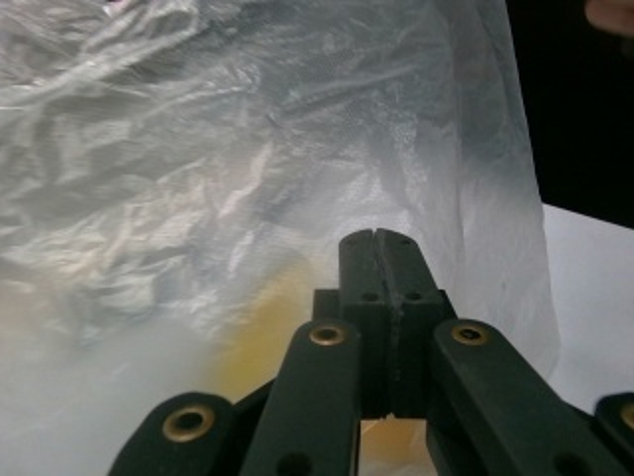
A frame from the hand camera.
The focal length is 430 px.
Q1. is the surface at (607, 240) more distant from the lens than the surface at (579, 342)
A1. yes

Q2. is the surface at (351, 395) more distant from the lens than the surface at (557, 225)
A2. no

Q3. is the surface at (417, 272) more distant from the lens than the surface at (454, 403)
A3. yes

